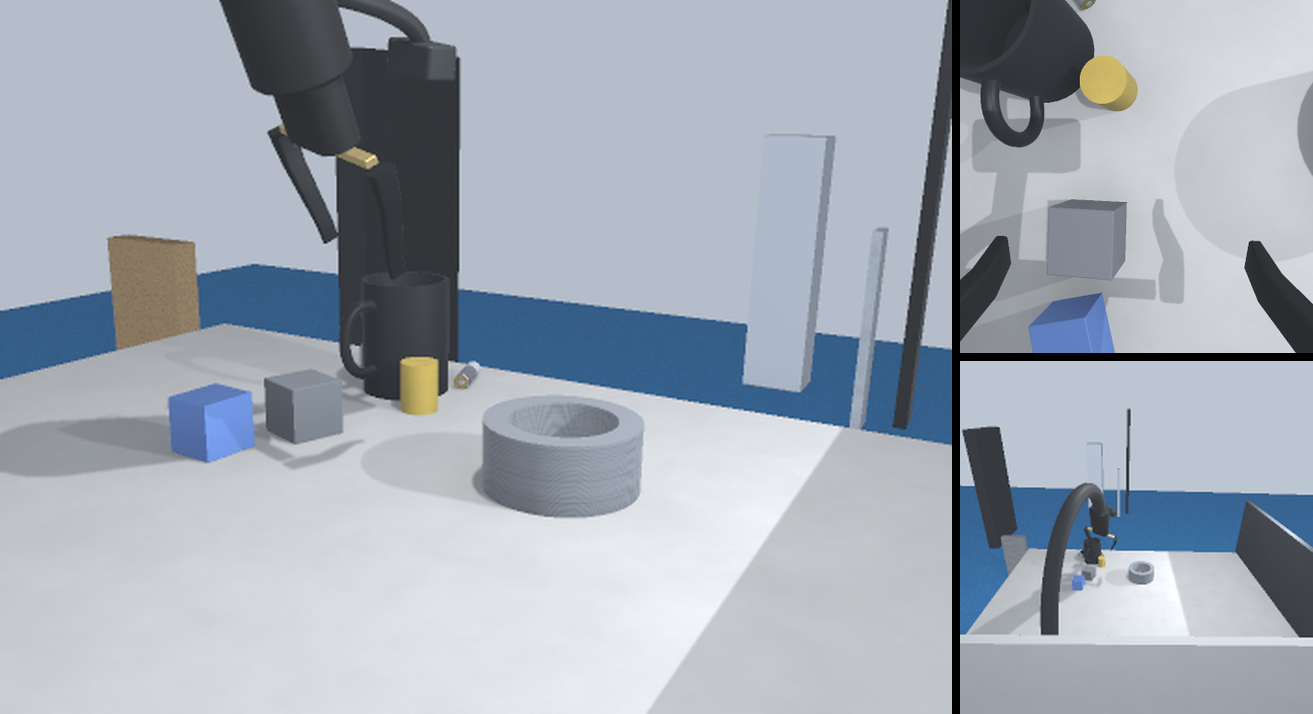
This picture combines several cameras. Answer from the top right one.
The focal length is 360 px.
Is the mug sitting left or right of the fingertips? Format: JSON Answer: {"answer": "left"}
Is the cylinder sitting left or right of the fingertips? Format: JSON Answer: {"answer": "left"}
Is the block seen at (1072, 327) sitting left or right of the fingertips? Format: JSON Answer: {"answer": "left"}
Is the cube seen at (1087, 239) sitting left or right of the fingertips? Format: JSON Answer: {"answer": "left"}
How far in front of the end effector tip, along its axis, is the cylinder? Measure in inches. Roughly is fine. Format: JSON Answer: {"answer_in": 5}
